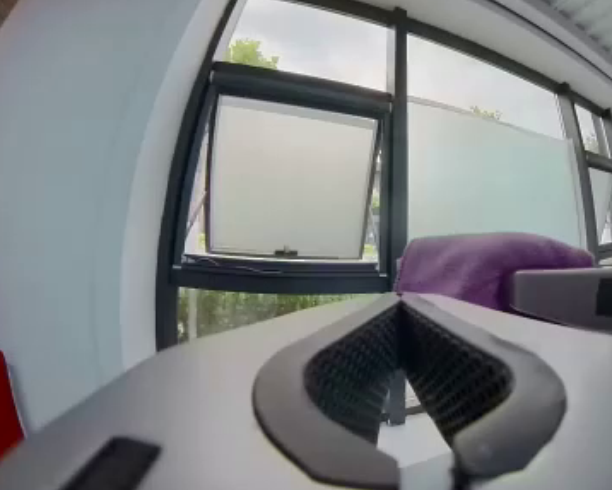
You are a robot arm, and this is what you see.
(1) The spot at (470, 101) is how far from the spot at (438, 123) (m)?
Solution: 0.388 metres
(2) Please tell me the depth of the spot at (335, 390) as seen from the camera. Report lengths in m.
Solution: 0.083 metres
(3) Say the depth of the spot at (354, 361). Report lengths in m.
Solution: 0.089 metres
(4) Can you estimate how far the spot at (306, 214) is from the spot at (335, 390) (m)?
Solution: 1.225 metres
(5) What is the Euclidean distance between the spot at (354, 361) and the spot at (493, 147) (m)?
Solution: 1.715 metres
